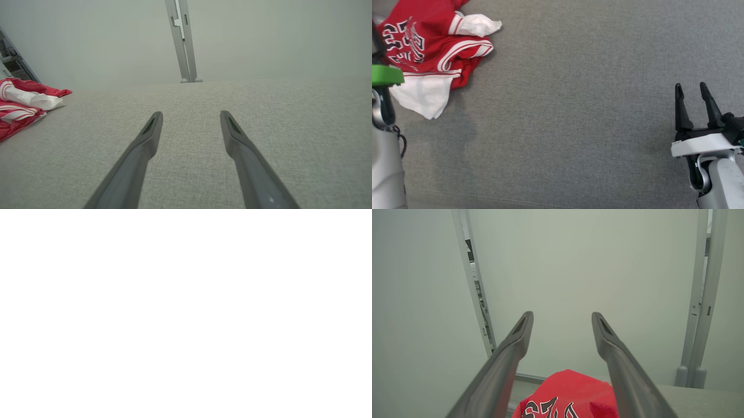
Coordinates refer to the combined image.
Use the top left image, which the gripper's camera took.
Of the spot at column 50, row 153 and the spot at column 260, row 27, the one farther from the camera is the spot at column 260, row 27.
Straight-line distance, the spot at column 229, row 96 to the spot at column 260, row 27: 16 inches.
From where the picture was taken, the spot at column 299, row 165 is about 6 inches away.
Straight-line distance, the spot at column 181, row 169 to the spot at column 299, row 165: 5 inches.
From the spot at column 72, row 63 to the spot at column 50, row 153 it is 30 inches.
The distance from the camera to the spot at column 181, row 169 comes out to 6 inches.
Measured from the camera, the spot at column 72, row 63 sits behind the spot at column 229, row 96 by 20 inches.
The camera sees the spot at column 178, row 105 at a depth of 11 inches.
